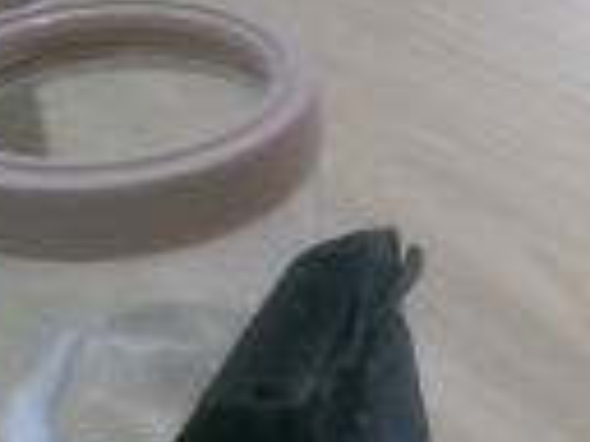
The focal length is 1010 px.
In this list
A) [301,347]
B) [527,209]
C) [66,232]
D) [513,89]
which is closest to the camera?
[301,347]

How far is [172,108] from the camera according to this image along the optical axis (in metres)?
0.229

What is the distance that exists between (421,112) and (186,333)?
7.65 inches

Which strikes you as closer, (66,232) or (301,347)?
(301,347)

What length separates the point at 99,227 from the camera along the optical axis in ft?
0.610

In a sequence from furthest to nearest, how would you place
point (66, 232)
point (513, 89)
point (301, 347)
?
point (513, 89)
point (66, 232)
point (301, 347)

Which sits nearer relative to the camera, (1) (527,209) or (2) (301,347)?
(2) (301,347)

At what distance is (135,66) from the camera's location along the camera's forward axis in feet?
0.783

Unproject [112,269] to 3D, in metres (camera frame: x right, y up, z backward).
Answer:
(-0.031, -0.009, -0.193)

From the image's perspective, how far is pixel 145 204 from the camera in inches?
7.25

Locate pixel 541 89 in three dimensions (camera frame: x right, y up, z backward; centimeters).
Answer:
(9.8, 5.3, -39.0)

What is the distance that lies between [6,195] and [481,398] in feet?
0.427

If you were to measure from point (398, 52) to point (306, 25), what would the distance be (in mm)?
46

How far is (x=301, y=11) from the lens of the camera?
0.452 metres

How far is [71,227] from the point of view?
186mm

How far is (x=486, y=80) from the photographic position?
396 mm

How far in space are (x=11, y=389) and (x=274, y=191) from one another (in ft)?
0.231

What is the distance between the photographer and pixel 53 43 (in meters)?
0.232

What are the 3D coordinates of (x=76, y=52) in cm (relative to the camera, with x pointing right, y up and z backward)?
(-4.5, 3.6, -23.5)

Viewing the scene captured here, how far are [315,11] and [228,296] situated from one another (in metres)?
0.269

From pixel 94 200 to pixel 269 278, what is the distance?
42mm

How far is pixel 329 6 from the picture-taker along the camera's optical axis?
45.4 cm
